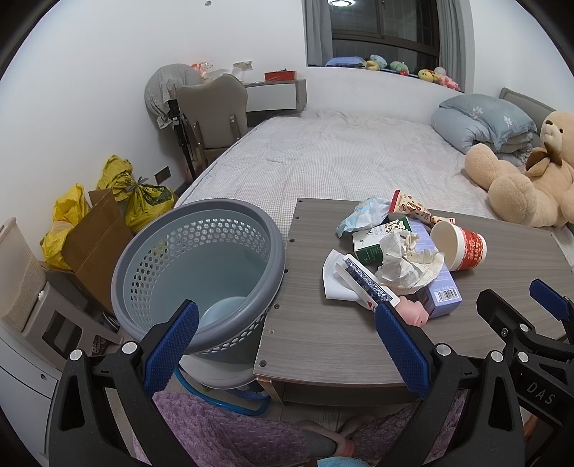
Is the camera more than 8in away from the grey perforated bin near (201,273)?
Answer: yes
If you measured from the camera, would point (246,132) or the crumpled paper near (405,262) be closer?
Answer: Looks like the crumpled paper near (405,262).
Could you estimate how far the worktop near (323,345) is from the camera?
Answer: 20.9cm from the camera.
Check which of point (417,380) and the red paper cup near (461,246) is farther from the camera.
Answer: Farther: the red paper cup near (461,246)
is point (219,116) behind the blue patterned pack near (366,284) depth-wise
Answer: yes
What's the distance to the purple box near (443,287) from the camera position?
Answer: The camera is 20.7cm from the purple box near (443,287).
